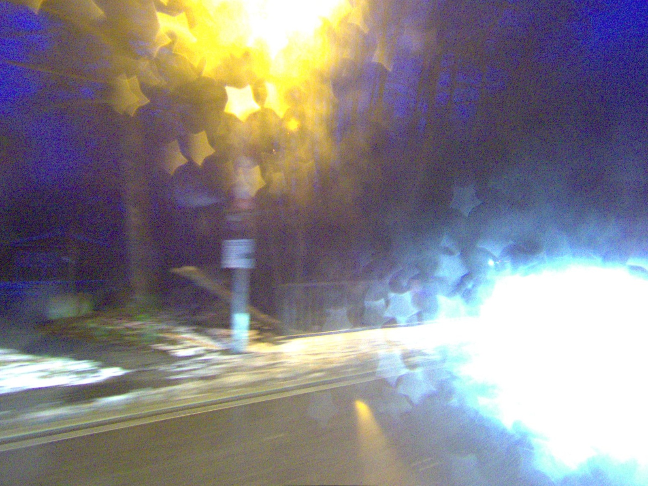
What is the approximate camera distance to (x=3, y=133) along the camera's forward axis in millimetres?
10066

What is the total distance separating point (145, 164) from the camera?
9.15 metres

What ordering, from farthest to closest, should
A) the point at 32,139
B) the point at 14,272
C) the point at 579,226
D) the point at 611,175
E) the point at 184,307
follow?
the point at 14,272 > the point at 611,175 > the point at 579,226 > the point at 32,139 > the point at 184,307

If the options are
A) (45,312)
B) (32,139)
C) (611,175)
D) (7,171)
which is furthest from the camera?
(611,175)

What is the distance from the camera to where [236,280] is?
607cm

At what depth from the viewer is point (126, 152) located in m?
8.86

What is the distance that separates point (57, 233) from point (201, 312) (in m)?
30.7

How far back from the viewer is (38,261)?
107 feet

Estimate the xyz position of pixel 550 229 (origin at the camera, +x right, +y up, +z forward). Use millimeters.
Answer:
(10249, 578, 17878)

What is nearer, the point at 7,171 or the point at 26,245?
the point at 7,171

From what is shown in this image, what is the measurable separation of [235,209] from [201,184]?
20.0 meters

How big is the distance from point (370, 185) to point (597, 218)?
411 inches

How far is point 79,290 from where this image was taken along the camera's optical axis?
9482 millimetres

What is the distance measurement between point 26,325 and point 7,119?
18.3 ft

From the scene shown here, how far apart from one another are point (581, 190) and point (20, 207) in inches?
1972

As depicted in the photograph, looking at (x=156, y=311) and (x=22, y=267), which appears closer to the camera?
(x=156, y=311)

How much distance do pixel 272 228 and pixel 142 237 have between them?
20.2 ft

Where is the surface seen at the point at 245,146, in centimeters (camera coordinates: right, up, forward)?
(-117, 139, 598)

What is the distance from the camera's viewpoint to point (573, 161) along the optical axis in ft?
93.9

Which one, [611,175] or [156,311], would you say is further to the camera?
[611,175]

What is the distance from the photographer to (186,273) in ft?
25.5

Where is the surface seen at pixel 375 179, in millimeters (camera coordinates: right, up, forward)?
(2747, 3281, 21303)

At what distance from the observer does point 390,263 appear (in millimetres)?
20843
